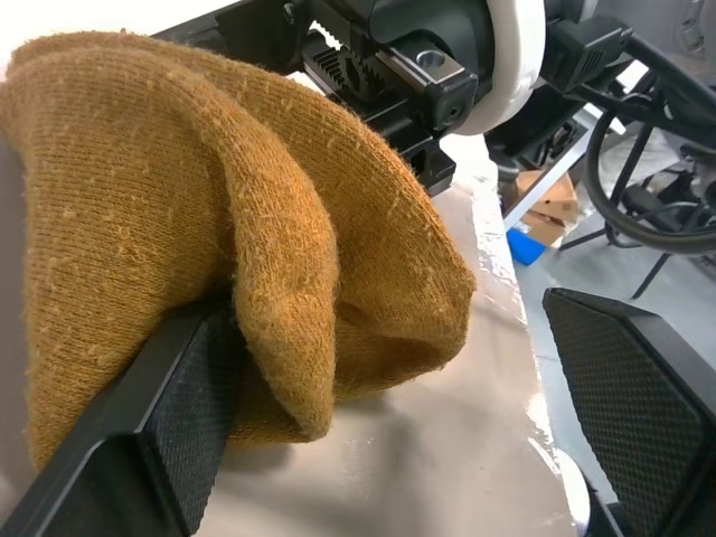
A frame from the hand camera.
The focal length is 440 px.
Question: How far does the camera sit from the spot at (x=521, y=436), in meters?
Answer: 0.134 meters, roughly.

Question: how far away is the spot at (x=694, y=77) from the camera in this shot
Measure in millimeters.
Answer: 131 millimeters.

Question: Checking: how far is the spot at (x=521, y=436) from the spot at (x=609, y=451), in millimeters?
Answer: They're about 62 millimeters apart.

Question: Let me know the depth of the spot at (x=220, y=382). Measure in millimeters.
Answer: Depth: 81 millimeters.

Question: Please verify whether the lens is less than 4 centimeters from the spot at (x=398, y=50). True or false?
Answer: false

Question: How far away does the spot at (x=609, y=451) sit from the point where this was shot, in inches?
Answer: That's 3.0 inches.

